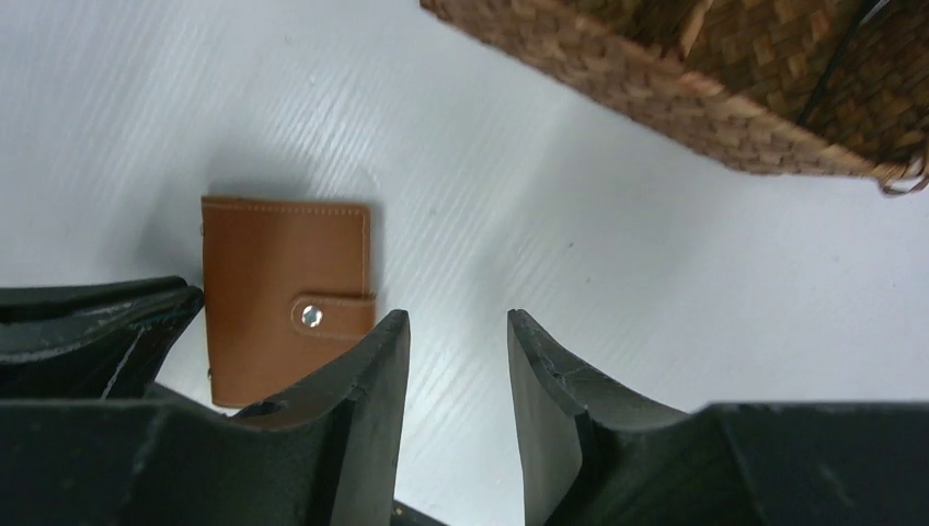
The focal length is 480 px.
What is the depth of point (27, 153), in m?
0.220
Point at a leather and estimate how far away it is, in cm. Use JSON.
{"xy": [285, 249], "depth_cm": 22.1}
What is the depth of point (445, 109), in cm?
22.0
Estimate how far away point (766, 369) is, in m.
0.253
